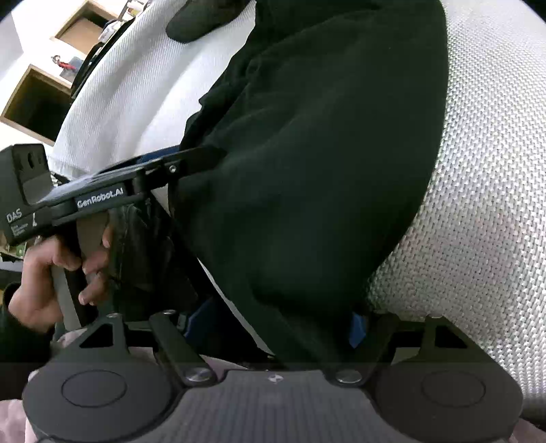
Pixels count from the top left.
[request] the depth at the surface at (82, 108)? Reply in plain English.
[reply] Depth: 383 mm.
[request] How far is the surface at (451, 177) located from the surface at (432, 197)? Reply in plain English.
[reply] roughly 16 mm
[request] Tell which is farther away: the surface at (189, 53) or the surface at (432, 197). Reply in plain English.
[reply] The surface at (189, 53) lies farther out.
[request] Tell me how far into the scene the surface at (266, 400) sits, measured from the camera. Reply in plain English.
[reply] I'd estimate 47 mm.
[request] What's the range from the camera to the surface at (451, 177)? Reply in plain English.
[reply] 104 mm.
